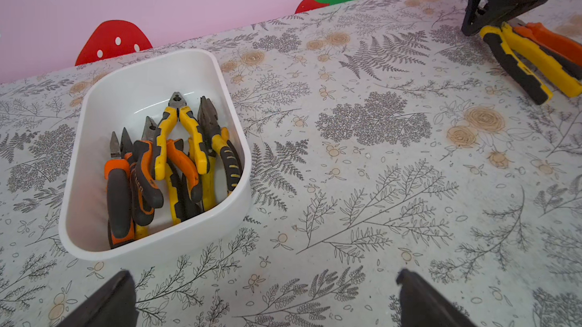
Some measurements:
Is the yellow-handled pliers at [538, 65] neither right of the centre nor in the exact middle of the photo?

no

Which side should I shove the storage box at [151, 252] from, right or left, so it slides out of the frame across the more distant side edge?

left

